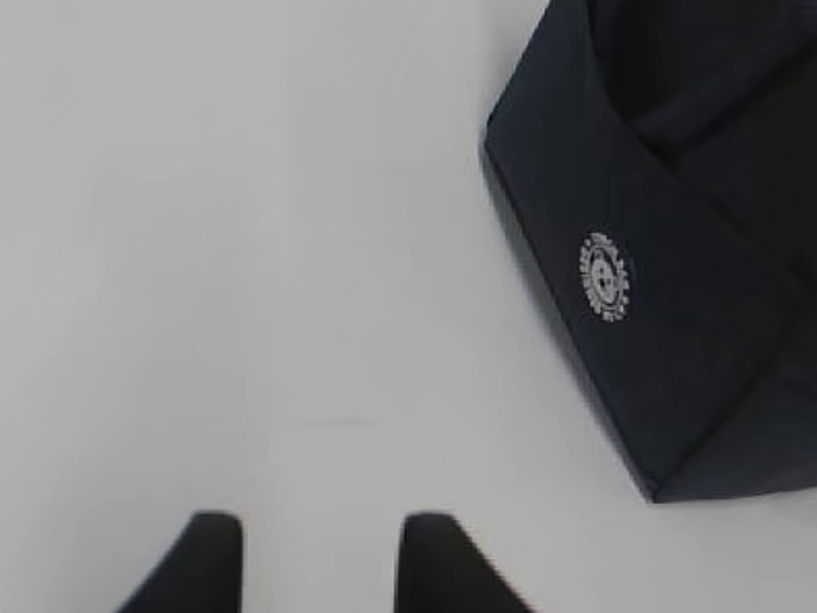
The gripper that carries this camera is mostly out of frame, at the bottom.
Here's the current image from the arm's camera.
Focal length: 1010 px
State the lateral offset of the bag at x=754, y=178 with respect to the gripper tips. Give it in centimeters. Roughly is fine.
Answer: right 13 centimeters
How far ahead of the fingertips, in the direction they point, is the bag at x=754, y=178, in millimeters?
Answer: 200 millimeters
